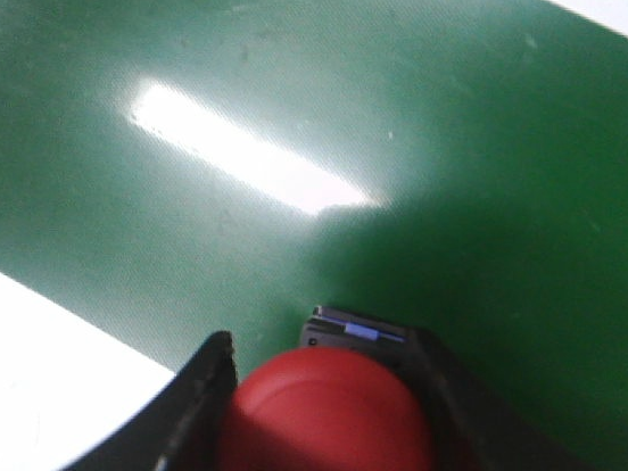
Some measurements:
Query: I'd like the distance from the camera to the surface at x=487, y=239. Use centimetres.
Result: 16.4 centimeters
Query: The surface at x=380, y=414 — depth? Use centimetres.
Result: 8.8 centimeters
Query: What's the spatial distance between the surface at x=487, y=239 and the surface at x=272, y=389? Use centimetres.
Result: 9.6 centimeters
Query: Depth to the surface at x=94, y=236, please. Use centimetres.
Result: 17.9 centimeters
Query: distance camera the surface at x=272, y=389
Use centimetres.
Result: 9.1 centimeters
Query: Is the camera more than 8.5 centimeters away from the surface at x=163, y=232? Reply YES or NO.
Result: YES
